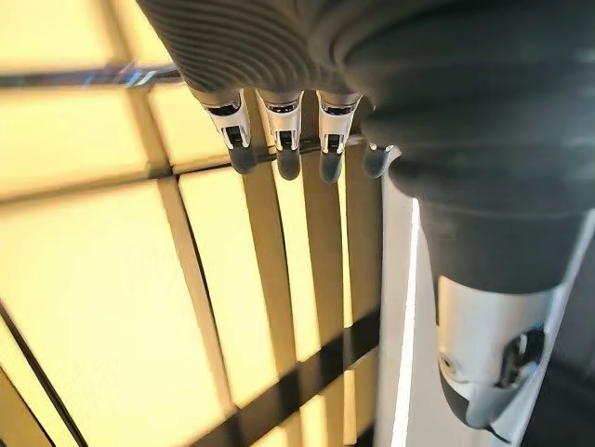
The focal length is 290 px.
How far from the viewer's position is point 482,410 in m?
0.09

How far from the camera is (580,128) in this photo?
51 mm

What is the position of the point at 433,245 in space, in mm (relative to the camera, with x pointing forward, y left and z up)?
(76, -34, -1)

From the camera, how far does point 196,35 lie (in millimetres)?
74

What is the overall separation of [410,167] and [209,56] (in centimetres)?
6.2

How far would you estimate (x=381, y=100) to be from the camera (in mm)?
64

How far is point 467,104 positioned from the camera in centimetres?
5.4

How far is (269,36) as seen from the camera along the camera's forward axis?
71 mm

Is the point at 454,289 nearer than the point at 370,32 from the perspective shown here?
No

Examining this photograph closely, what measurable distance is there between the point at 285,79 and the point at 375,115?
0.03m

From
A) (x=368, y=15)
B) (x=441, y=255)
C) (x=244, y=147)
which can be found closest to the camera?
(x=368, y=15)

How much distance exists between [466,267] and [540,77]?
0.135 ft

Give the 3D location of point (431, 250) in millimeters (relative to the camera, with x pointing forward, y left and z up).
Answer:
(78, -34, -3)

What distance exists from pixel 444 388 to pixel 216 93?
0.417 ft

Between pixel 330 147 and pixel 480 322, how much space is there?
12.0 centimetres

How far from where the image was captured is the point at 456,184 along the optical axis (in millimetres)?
62

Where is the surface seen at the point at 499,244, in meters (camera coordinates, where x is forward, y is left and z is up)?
(0.064, -0.043, -0.001)

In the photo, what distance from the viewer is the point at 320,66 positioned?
0.252ft

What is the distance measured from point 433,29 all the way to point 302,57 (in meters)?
0.04

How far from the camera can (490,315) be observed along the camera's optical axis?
0.244 ft

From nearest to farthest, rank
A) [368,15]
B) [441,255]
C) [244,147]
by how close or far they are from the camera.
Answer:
[368,15] < [441,255] < [244,147]

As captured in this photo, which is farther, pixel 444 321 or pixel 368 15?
pixel 444 321

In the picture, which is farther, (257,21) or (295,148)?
(295,148)
